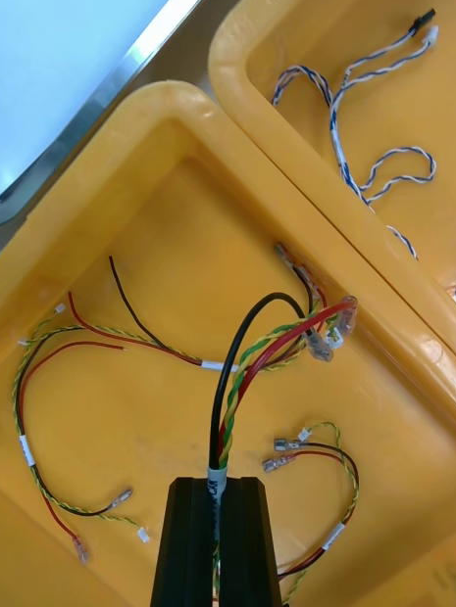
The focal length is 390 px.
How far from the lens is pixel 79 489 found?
271mm

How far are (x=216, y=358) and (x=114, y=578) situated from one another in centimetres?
19.1

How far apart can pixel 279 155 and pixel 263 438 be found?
0.18 metres

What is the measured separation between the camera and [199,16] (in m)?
0.21

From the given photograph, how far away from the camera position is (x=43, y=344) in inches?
9.88

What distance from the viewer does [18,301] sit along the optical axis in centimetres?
19.5

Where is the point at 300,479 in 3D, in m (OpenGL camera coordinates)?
(0.049, -0.119, -0.261)

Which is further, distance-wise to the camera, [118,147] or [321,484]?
[321,484]

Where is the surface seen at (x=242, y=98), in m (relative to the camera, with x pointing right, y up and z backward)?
(0.006, 0.084, -0.157)

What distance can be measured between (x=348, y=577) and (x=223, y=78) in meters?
0.32

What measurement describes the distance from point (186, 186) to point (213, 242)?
36 mm

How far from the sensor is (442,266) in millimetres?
229

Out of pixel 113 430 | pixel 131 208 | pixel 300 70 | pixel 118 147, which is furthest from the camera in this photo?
pixel 113 430

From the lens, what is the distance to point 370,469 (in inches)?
10.15

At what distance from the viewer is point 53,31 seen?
21.3cm

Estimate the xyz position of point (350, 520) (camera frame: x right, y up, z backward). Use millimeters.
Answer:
(84, -149, -266)

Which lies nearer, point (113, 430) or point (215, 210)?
point (215, 210)

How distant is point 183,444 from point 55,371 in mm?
99

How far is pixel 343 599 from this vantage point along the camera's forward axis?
27.9 centimetres

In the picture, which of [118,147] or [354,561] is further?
[354,561]

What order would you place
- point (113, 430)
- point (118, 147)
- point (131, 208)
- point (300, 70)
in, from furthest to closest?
1. point (113, 430)
2. point (131, 208)
3. point (300, 70)
4. point (118, 147)

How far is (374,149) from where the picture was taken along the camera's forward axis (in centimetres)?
21.8

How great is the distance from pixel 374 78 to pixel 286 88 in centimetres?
4.8
